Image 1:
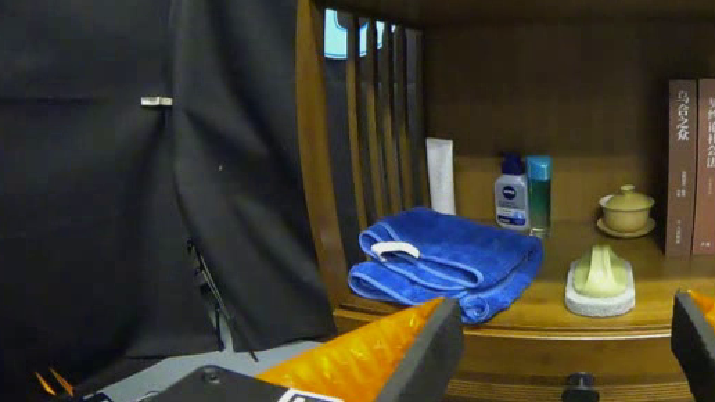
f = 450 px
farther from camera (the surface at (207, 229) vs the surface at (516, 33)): The surface at (207, 229).
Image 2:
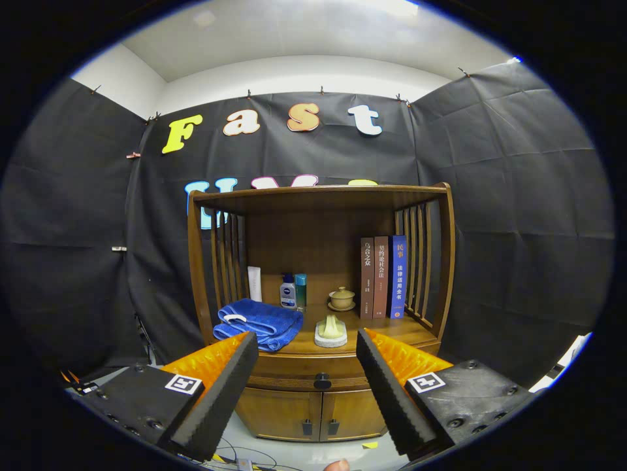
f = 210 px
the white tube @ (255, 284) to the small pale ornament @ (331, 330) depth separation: 9.2 inches.
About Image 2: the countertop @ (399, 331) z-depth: 18.0 inches.
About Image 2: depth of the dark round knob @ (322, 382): 13.3 inches.
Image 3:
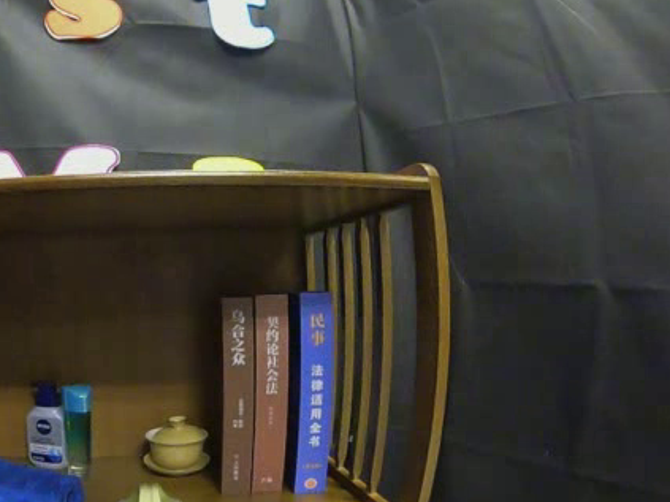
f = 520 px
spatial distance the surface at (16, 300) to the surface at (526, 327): 36.0 inches.
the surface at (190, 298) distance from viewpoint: 28.1 inches.
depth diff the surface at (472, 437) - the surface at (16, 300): 16.2 inches.
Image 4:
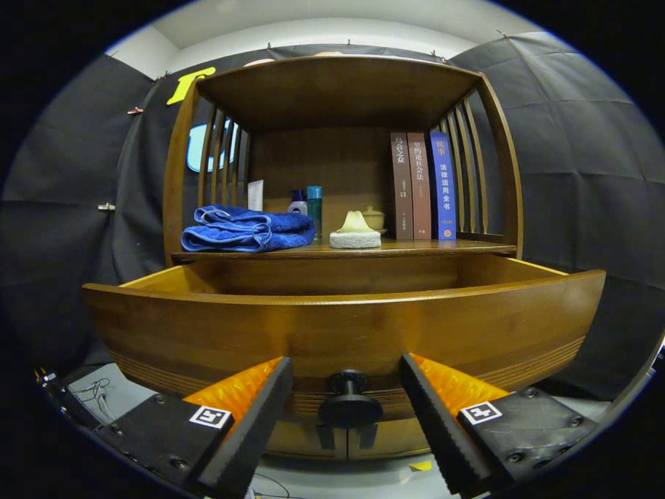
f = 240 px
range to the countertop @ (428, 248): 11.5 inches.
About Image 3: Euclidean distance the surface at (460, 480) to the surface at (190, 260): 31.3 inches.
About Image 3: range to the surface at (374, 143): 52.6 inches.
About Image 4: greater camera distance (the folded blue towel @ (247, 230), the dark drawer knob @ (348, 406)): The folded blue towel.
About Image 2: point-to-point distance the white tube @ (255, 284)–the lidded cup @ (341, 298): 11.3 inches.
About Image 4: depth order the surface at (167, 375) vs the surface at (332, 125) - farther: The surface at (332, 125).
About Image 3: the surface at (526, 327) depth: 38.8 inches.
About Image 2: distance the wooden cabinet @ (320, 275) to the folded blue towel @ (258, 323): 13.4 inches.
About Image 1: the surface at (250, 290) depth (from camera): 59.4 inches.
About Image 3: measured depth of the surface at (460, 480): 40.1 inches.
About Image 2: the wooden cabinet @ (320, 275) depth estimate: 28.9 inches.
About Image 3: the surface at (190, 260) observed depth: 28.4 inches.
